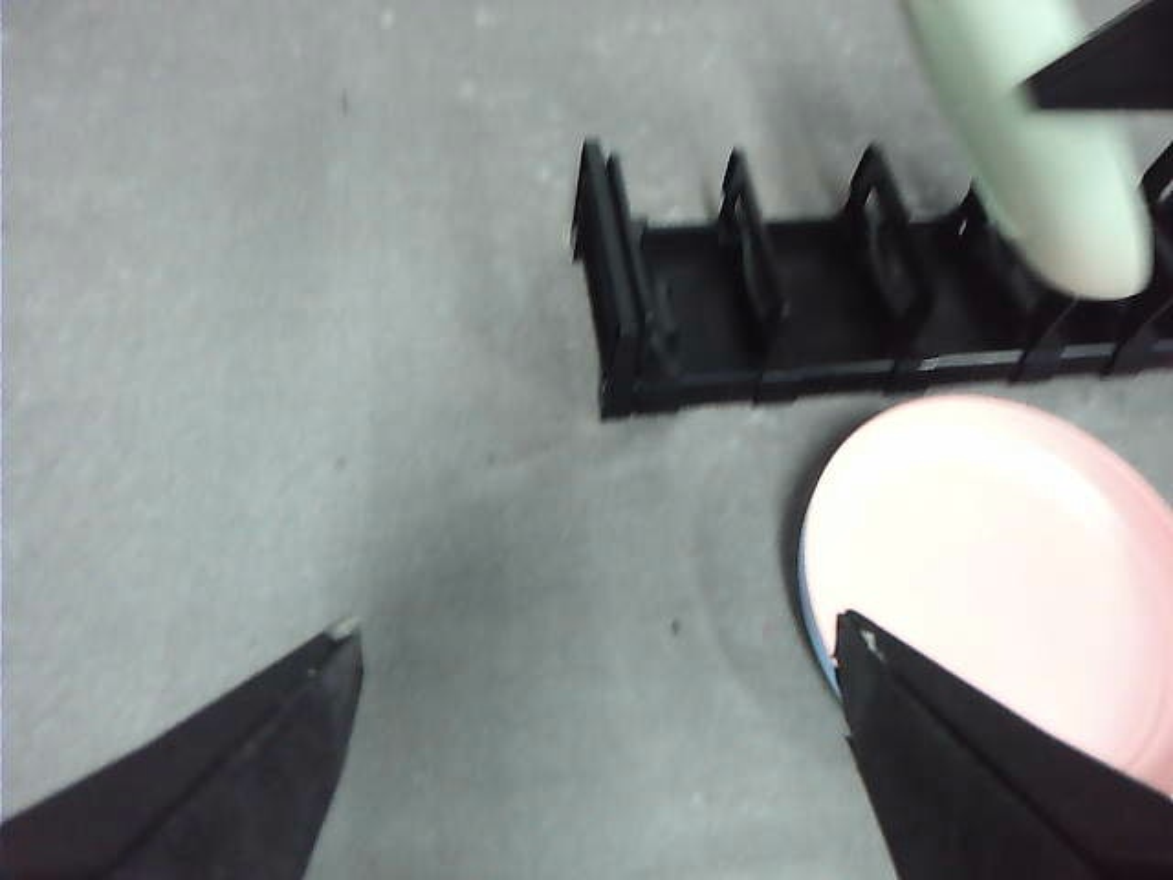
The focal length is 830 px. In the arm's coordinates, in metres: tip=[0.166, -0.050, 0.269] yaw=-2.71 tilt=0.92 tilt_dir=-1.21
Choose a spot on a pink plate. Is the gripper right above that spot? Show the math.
Pink plate: at (1008, 552)
Where the gripper would land: (542, 845)
Offset right in the picture ≈ 0.228 m
Offset up in the picture ≈ 0.134 m
Picture right, in the arm's axes = (cos(yaw), sin(yaw)) = (cos(-2.71), sin(-2.71)) = (-0.908, -0.418)
Picture up, in the arm's axes = (-sin(yaw), cos(yaw)) = (0.418, -0.908)
Move = offset right · picture right + offset up · picture up = 0.228 · (-0.908, -0.418) + 0.134 · (0.418, -0.908) = (-0.151, -0.217) m
New position = tip + move = (0.166, -0.050) + (-0.151, -0.217) = (0.015, -0.267) m
Length of the move = √((-0.151)² + (-0.217)²) = 0.264 m
Lined up (within 0.02 m)? 0.264 ≥ 0.02, so no
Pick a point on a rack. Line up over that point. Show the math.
Rack: at (825, 303)
Where the gripper would land: (542, 845)
Offset right in the picture ≈ 0.150 m
Offset up in the picture ≈ 0.277 m
Picture right, in the arm's axes = (cos(yaw), sin(yaw)) = (cos(-2.71), sin(-2.71)) = (-0.908, -0.418)
Picture up, in the arm's axes = (-sin(yaw), cos(yaw)) = (0.418, -0.908)
Move = offset right · picture right + offset up · picture up = 0.150 · (-0.908, -0.418) + 0.277 · (0.418, -0.908) = (-0.020, -0.314) m
New position = tip + move = (0.166, -0.050) + (-0.020, -0.314) = (0.146, -0.364) m
Length of the move = √((-0.020)² + (-0.314)²) = 0.315 m
Already lined up (within 0.02 m)? 0.315 ≥ 0.02, so no
